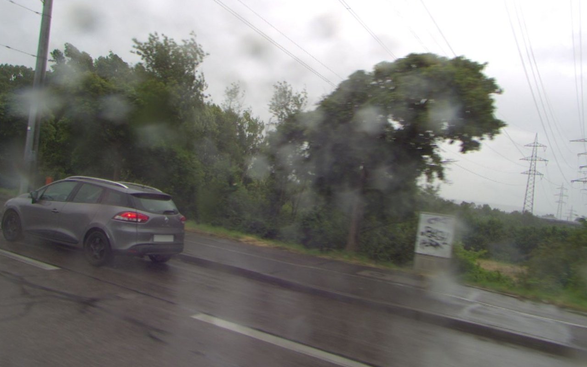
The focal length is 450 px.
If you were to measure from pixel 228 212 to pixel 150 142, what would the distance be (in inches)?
149

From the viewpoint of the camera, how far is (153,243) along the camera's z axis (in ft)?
23.8

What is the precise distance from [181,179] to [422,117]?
34.3 ft

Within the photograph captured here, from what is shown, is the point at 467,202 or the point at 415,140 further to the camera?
the point at 467,202

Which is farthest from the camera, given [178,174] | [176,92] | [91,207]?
[176,92]

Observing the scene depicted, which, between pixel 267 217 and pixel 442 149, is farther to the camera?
pixel 267 217

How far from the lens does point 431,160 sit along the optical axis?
12092 mm

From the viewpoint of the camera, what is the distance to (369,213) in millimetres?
12708

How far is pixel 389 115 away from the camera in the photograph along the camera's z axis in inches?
377

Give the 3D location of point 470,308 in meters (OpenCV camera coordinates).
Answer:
(2.95, 2.02, 7.73)

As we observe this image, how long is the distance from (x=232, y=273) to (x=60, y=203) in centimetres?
346

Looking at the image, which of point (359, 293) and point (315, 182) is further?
point (315, 182)

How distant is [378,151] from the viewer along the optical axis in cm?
1060

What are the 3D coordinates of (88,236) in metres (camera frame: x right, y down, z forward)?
(-3.59, 0.88, 7.67)

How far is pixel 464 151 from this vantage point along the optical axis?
11.5m

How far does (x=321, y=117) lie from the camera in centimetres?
1134

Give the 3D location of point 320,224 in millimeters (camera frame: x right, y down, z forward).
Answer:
(932, 1379, 15794)

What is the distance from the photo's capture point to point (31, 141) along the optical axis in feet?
60.2

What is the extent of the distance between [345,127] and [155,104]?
22.3 feet

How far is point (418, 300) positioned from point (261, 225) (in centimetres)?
932

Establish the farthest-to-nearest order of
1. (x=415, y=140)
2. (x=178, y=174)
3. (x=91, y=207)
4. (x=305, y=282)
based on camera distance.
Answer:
(x=178, y=174), (x=415, y=140), (x=305, y=282), (x=91, y=207)

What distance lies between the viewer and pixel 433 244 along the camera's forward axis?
35.8ft

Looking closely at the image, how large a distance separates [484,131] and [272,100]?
1270 centimetres
